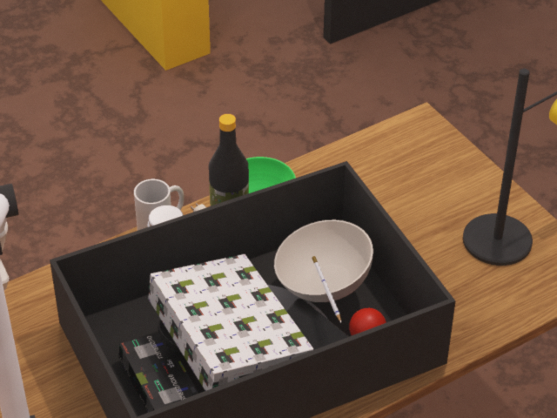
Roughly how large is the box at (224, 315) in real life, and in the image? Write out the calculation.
Real span ≈ 19.9 cm
Edges: (178, 345), (269, 288)
Span in pixels = sqrt((269 - 178)^2 + (345 - 288)^2) = 107 px
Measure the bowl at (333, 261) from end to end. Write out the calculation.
Real span ≈ 17.9 cm
Edges: (274, 261), (371, 261)
Span in pixels = 371 - 274 = 97 px
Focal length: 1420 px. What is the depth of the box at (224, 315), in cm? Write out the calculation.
Distance from the camera = focal length * real span / span in pixels = 1420 * 19.9 / 107 = 264.1 cm
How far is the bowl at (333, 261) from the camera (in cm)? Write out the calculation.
Distance from the camera = focal length * real span / span in pixels = 1420 * 17.9 / 97 = 262.0 cm
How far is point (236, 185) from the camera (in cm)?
266.8
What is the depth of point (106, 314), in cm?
265.2
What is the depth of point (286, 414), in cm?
244.9
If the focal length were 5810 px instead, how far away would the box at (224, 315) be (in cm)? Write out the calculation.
Distance from the camera = focal length * real span / span in pixels = 5810 * 19.9 / 107 = 1080.6 cm
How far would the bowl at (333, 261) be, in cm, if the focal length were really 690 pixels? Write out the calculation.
Distance from the camera = focal length * real span / span in pixels = 690 * 17.9 / 97 = 127.3 cm
